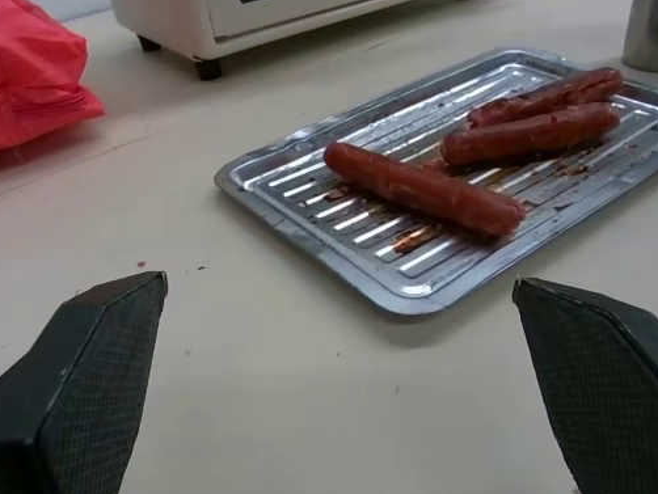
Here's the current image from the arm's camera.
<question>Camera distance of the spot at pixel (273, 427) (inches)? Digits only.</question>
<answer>5.5</answer>
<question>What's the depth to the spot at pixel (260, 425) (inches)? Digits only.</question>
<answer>5.5</answer>
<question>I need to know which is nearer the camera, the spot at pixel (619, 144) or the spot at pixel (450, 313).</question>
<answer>spot at pixel (450, 313)</answer>
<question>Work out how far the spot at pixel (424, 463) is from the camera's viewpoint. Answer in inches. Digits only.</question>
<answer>5.0</answer>
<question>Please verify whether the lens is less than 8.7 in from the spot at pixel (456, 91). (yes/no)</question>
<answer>no</answer>
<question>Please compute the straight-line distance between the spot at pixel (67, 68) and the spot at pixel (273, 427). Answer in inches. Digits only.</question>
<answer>9.9</answer>
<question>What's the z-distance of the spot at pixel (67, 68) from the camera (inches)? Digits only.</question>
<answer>11.3</answer>
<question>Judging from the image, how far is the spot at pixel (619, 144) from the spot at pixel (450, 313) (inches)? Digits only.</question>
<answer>5.9</answer>
